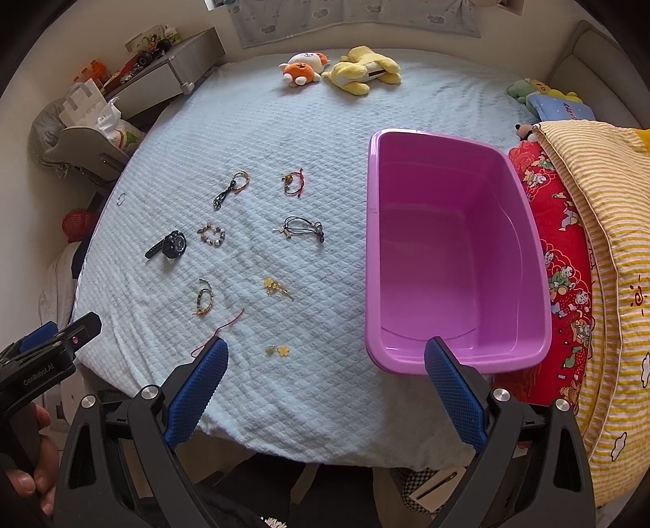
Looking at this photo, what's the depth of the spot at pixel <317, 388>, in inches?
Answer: Around 16.0 inches
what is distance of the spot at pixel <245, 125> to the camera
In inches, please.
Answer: Around 25.5 inches
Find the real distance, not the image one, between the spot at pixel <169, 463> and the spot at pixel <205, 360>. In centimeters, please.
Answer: Around 5.5 centimeters
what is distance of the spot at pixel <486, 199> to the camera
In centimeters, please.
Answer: Around 39.0 centimeters
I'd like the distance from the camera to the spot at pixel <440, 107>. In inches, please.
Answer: Around 23.7 inches
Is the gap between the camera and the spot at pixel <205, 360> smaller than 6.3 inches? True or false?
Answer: True
